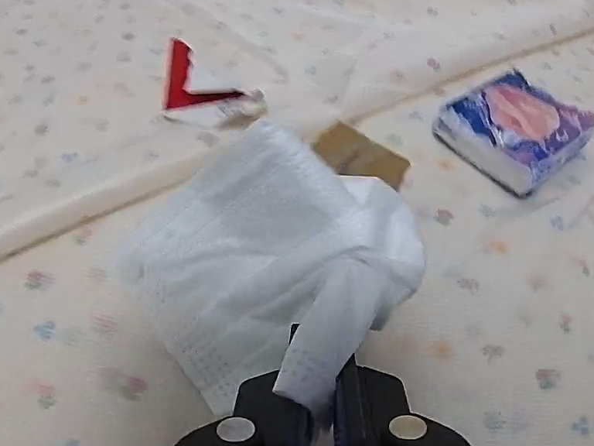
Pushing the white tissue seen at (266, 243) to the tissue box seen at (506, 128) moves it, in depth from the camera, farther
For the tissue box seen at (506, 128) to be centred across the width of the image, it must move to the left.
The tissue box seen at (506, 128), as compared with the white tissue, is found further to the right in the image.
In image terms, the vertical direction the white tissue must move to reach the tissue box seen at (506, 128) is up.
